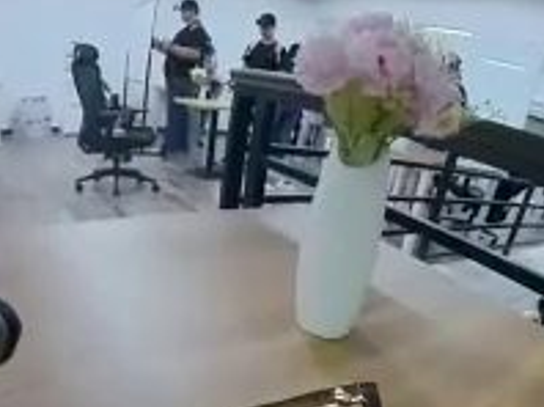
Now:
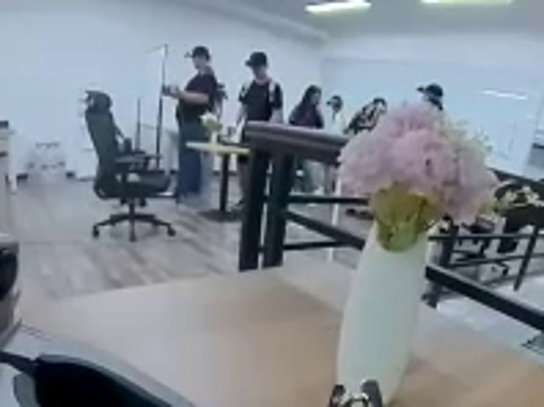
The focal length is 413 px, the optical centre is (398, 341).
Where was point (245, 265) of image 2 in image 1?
[222, 210]
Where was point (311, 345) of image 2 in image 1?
[273, 277]
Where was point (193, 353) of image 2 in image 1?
[154, 278]
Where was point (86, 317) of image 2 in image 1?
[51, 245]
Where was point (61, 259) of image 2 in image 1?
[42, 212]
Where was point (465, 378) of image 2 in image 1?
[432, 316]
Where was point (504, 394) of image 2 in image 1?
[471, 333]
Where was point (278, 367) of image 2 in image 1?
[239, 293]
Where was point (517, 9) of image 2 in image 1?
out of view
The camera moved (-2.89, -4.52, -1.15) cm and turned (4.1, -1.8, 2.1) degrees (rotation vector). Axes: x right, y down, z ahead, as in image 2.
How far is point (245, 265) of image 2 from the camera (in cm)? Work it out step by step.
In image 1: (222, 210)
Lens distortion: too large to triangulate
Estimated depth ≈ 138.3 cm
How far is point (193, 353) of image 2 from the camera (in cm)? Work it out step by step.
In image 1: (154, 278)
Lens distortion: too large to triangulate
Estimated depth ≈ 46.2 cm
